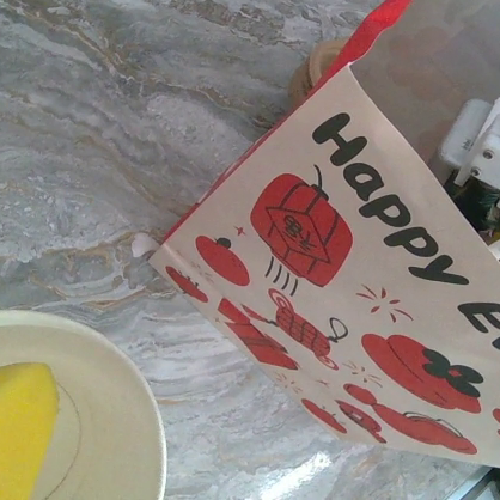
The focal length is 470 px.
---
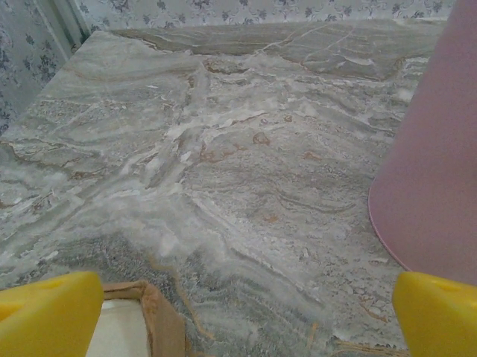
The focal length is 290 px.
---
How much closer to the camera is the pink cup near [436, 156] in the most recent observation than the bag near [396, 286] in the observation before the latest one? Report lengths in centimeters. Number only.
6.6
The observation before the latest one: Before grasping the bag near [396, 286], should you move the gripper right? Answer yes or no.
Yes
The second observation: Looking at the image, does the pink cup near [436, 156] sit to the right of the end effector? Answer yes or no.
Yes
